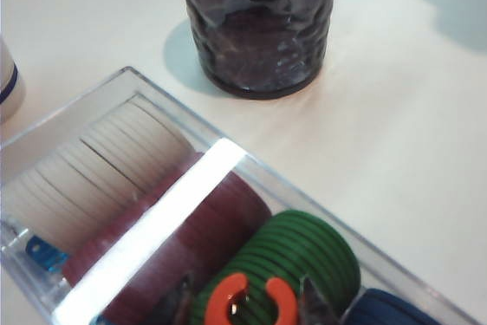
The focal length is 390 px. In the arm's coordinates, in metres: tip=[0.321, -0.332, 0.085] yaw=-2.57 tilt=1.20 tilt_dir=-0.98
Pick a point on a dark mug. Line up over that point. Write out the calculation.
Dark mug: at (256, 5)
Where the gripper would land: (251, 308)
Error right in the picture ≈ -0.003 m
Error up in the picture ≈ 0.115 m
Picture right, in the arm's axes = (cos(yaw), sin(yaw)) = (cos(-2.57), sin(-2.57)) = (-0.841, -0.541)
Picture up, in the arm's axes = (-sin(yaw), cos(yaw)) = (0.541, -0.841)
Move = error right · picture right + error up · picture up = -0.003 · (-0.841, -0.541) + 0.115 · (0.541, -0.841) = (0.065, -0.095) m
New position = tip + move = (0.321, -0.332) + (0.065, -0.095) = (0.386, -0.427) m
Length of the move = √(0.065² + (-0.095)²) = 0.115 m
Already lined up (within 0.02 m)? 0.115 ≥ 0.02, so no
